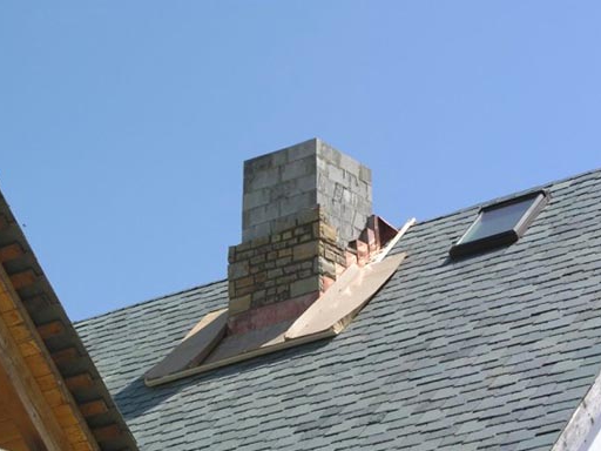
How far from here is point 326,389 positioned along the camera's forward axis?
14273 mm

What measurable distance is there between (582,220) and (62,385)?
20.9 feet

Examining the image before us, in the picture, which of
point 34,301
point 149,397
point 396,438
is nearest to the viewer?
point 34,301

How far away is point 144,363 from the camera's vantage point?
54.9 feet

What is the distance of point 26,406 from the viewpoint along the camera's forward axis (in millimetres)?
10022

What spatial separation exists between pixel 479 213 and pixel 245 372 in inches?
105

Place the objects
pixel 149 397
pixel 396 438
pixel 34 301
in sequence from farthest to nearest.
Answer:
pixel 149 397, pixel 396 438, pixel 34 301

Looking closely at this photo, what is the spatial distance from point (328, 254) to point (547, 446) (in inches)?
201

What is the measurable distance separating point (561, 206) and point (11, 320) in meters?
7.08

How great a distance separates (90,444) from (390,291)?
5.82 meters

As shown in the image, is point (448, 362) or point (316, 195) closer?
point (448, 362)

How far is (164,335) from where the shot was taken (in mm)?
17365

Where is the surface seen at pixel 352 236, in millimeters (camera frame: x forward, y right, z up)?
(16998, 468, -100)

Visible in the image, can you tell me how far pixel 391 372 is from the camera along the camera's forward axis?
45.8 feet

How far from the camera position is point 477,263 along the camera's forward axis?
606 inches

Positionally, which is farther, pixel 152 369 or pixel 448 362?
pixel 152 369

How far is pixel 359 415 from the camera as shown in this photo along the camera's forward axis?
13436mm

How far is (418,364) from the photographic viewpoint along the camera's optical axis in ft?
45.5

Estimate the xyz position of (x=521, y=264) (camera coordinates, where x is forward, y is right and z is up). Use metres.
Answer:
(14.92, 1.74, -0.31)

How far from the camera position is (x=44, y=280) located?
32.6 ft

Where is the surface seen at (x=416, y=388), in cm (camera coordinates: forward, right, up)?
(1343, 82, -115)

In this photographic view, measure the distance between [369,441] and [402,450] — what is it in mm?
468
